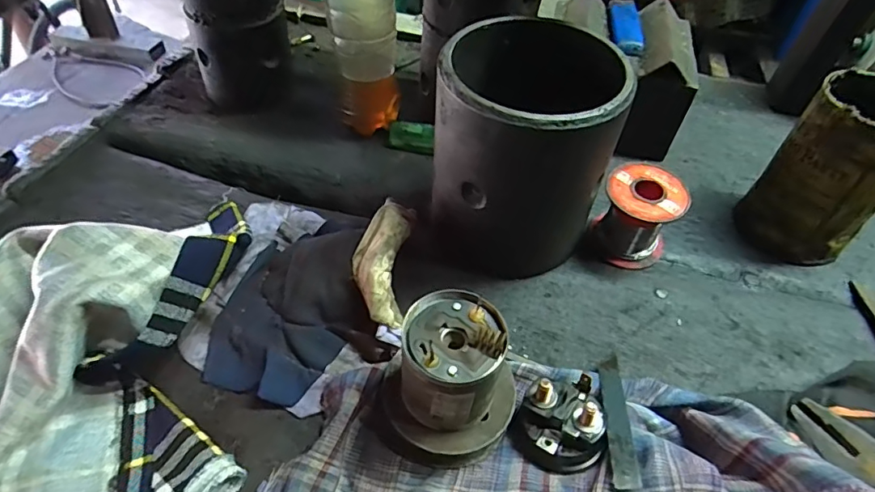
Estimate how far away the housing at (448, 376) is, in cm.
26.6
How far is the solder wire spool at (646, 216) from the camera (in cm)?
36.1
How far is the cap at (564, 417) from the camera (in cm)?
27.0
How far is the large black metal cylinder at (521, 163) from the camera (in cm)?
33.3
